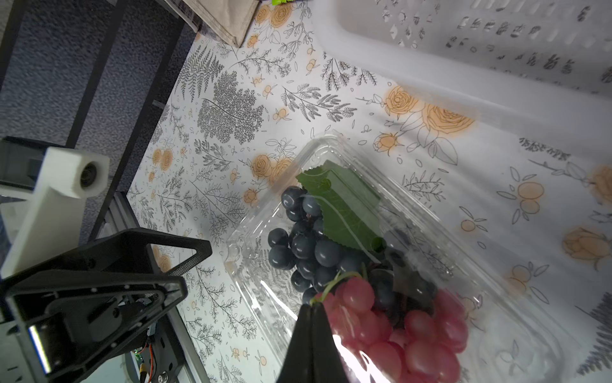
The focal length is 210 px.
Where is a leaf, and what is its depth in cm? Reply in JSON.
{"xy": [447, 153], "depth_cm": 17.2}
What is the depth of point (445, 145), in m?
0.173
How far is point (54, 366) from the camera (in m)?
0.120
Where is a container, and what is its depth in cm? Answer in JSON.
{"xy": [515, 350], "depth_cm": 13.6}
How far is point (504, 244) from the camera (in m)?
0.147
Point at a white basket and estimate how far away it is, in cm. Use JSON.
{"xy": [436, 44], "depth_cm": 18.4}
